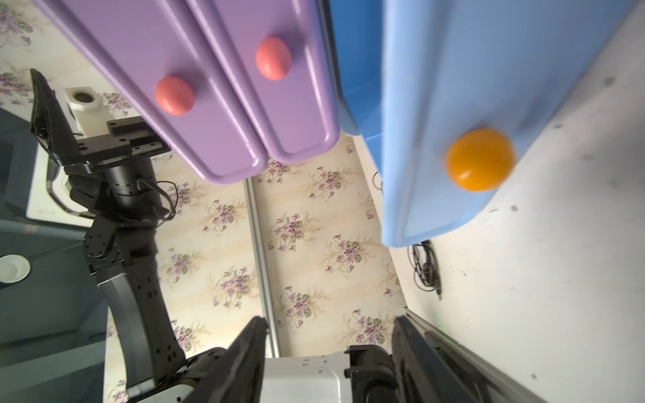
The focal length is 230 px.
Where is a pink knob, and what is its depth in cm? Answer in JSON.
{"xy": [173, 91], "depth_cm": 15.0}
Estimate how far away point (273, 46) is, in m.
0.14
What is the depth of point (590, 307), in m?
0.10
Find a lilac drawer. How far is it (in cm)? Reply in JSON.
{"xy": [142, 39], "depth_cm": 13.4}
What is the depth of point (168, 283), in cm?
76.3
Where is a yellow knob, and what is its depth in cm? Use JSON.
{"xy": [480, 157], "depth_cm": 8.6}
